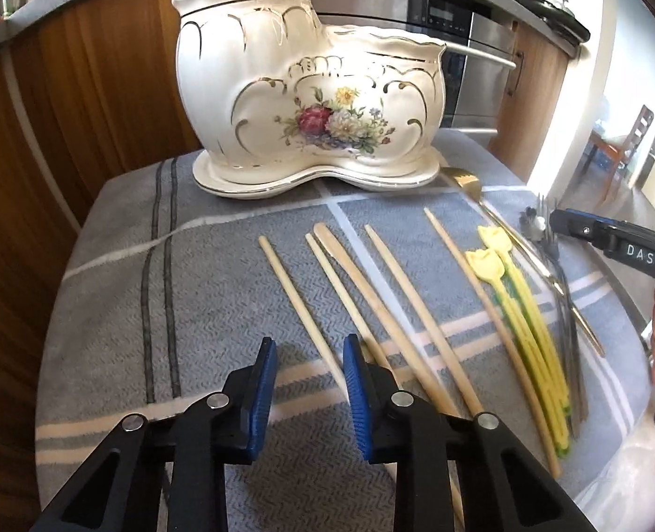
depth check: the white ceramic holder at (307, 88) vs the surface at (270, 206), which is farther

surface at (270, 206)

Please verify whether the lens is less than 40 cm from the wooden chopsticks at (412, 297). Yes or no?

Yes.

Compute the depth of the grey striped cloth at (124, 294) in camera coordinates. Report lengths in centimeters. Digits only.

14

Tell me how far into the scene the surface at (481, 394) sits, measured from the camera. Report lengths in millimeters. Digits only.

115

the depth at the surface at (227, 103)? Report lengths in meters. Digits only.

0.13

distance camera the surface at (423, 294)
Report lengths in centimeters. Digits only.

15

